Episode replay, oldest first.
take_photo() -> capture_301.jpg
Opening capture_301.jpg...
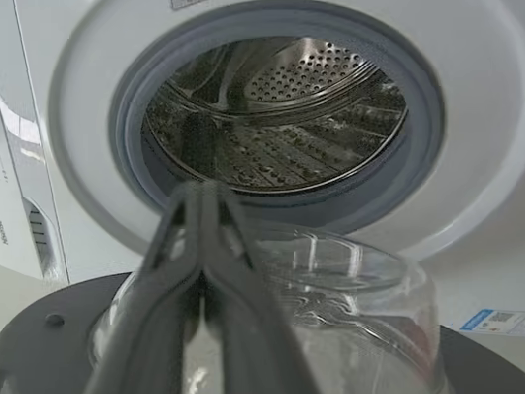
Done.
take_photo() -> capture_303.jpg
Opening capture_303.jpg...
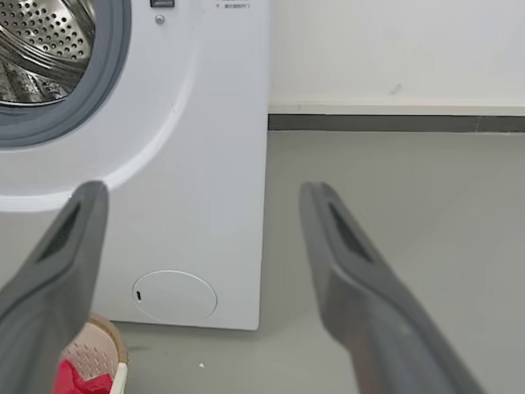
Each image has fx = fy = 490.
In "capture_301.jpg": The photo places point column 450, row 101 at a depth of 47.8 cm.
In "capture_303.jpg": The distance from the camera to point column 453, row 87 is 110.8 cm.
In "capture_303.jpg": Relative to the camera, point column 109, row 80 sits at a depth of 46.9 cm.
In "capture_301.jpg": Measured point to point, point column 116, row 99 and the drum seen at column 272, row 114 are 51.0 cm apart.
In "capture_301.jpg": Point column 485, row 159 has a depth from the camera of 53.2 cm.
